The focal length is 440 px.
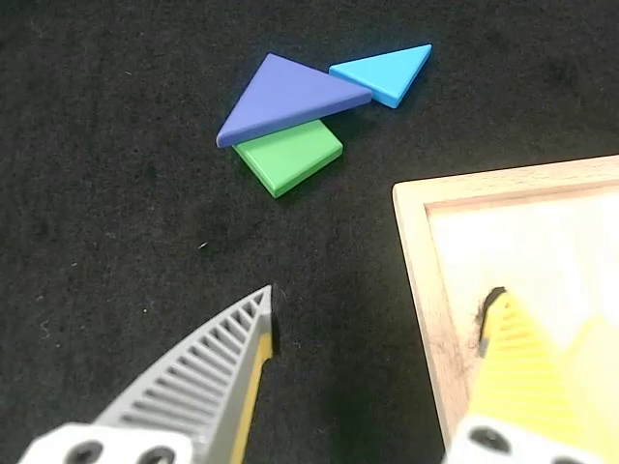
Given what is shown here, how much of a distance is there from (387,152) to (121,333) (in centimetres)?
12.6

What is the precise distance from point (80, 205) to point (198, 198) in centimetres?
4.8

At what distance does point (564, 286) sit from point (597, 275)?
14 mm

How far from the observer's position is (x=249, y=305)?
0.385 feet

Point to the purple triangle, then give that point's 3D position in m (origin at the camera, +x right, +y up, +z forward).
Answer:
(290,97), at (-0.004, 0.052, 0.175)

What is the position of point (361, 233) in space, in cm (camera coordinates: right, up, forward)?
(2.4, -0.3, 17.3)

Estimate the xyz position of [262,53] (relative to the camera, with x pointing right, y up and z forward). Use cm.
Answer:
(-1.7, 8.0, 20.4)

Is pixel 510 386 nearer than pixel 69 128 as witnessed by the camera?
Yes

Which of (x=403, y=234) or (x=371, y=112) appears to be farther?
(x=371, y=112)

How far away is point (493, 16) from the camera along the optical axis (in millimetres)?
207

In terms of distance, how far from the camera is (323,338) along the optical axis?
0.16 meters

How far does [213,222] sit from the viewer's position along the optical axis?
0.579 ft

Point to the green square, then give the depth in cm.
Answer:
(290,157), 17.6 cm

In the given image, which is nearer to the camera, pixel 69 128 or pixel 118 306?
pixel 118 306

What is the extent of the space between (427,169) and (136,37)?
0.15m

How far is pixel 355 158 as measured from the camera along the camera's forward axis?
0.605 feet

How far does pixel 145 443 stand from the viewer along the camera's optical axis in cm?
7.1

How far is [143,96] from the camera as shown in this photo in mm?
198

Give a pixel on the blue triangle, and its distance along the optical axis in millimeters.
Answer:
[386, 72], 188 millimeters

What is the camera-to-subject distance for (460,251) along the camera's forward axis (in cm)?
16.9
